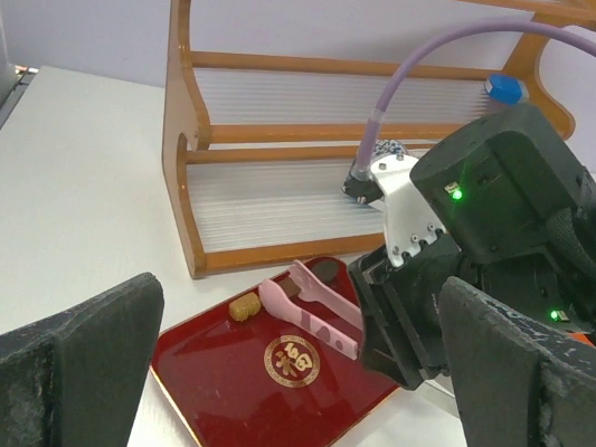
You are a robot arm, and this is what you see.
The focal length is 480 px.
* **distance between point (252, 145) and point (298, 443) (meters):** 0.38
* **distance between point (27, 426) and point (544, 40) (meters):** 0.73
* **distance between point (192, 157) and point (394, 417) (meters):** 0.39
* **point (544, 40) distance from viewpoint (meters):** 0.64
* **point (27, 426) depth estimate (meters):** 0.08
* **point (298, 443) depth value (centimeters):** 42
